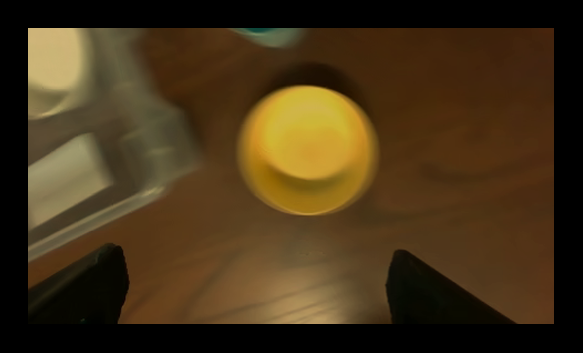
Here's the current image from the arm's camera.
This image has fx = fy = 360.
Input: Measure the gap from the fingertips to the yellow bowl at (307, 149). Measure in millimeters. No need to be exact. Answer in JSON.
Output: {"result_mm": 285}
